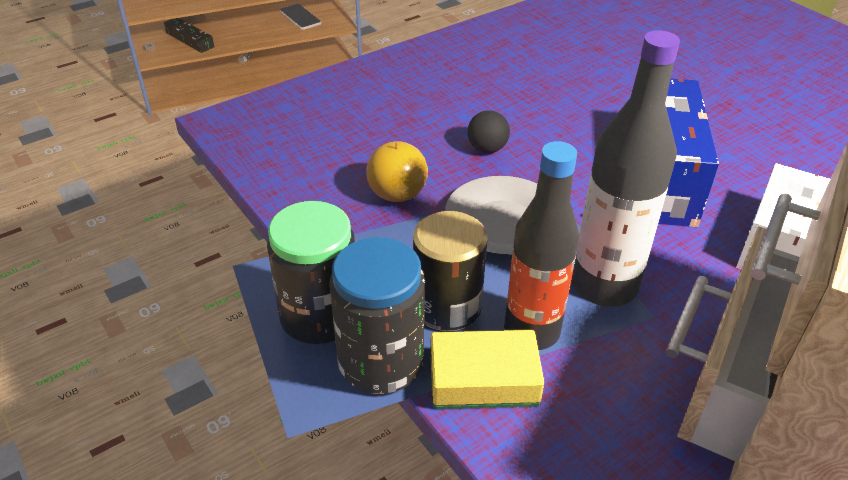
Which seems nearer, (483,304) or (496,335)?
(496,335)

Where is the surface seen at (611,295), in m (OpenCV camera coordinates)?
(0.202, 0.060, 0.846)

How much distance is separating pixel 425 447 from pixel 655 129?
0.930 metres

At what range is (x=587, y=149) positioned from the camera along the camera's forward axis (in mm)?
1070

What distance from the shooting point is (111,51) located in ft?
8.377

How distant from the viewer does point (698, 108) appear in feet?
3.185

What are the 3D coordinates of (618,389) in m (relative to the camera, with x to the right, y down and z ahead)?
(0.192, 0.148, 0.777)

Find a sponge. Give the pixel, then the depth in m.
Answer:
[485,369], 0.747 m

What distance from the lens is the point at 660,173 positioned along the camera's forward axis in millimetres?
738

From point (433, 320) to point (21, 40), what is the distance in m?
2.351

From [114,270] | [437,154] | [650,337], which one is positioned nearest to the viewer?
[650,337]

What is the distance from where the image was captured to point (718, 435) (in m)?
0.690

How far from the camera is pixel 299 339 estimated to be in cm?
80.9

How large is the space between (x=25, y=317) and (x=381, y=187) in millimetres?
1140

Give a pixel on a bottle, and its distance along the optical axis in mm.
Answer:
(628, 183), 744 mm

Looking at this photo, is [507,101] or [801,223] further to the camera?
[507,101]

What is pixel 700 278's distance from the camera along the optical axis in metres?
0.785

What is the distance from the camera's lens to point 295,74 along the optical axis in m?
2.444

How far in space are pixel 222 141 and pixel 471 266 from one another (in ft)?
1.556
